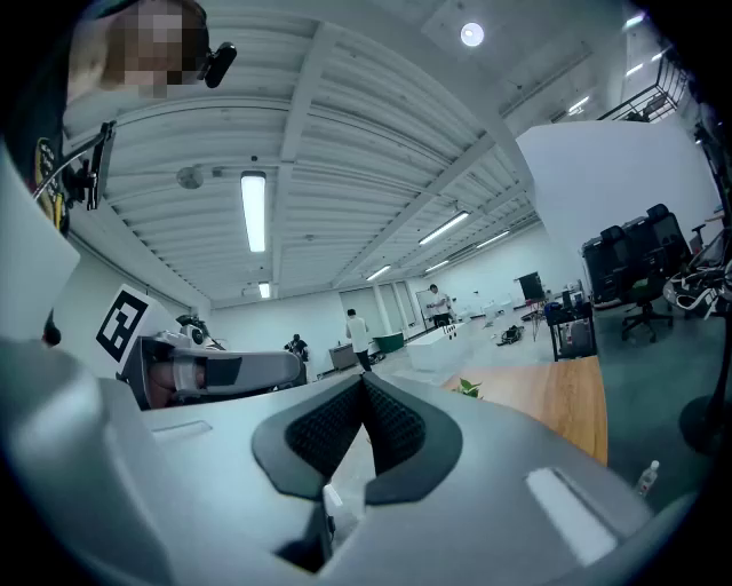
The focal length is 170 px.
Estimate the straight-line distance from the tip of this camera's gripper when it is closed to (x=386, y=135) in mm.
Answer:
1972

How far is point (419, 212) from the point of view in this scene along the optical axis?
2547 millimetres

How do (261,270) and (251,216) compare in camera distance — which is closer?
(251,216)

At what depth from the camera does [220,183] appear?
1.205 meters

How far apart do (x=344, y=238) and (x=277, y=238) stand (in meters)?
1.357

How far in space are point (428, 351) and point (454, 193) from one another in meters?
3.108

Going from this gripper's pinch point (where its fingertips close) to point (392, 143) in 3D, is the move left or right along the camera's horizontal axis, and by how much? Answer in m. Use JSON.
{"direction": "right", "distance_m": 0.291}

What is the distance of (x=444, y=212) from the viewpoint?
10.452 feet

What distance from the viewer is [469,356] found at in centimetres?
333.6

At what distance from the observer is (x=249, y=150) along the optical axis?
105.9cm

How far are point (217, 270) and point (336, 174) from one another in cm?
285.6

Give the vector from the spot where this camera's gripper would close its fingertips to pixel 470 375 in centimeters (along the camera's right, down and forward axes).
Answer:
(82.1, 61.1, 102.5)

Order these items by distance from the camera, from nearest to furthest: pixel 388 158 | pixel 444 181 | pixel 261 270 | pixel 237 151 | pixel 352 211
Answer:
pixel 237 151
pixel 388 158
pixel 444 181
pixel 352 211
pixel 261 270

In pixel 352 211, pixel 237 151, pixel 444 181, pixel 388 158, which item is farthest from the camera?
pixel 352 211

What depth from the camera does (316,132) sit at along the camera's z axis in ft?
3.739

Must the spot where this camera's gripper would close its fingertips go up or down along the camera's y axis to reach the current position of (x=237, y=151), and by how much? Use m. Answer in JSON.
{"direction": "up", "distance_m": 1.212}

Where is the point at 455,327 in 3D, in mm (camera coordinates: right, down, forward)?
(2198, 923, 3859)

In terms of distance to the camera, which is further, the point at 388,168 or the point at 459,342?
the point at 459,342

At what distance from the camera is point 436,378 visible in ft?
9.668

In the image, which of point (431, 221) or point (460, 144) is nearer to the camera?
point (460, 144)

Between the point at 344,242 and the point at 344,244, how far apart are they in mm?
92

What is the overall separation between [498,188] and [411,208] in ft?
6.579

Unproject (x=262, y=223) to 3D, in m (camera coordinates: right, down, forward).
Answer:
(-1.038, -0.670, 1.541)

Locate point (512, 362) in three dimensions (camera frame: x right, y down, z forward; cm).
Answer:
(248.5, 121.7, 225.4)

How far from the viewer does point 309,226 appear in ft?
8.203

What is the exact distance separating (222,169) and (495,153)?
10.775 ft

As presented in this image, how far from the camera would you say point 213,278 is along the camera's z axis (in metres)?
2.921
